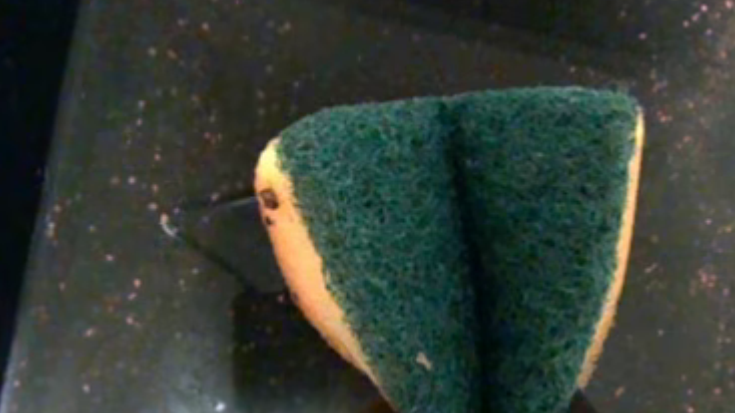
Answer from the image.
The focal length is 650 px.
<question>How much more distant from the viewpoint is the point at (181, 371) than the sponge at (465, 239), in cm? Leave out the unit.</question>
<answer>5.8</answer>
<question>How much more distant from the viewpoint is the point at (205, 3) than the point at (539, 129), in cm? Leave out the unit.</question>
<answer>5.6</answer>
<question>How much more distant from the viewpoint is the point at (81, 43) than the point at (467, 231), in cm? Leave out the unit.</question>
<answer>5.5</answer>
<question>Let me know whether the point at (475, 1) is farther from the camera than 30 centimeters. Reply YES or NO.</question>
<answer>NO</answer>
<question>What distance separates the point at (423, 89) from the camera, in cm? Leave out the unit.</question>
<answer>14.3</answer>
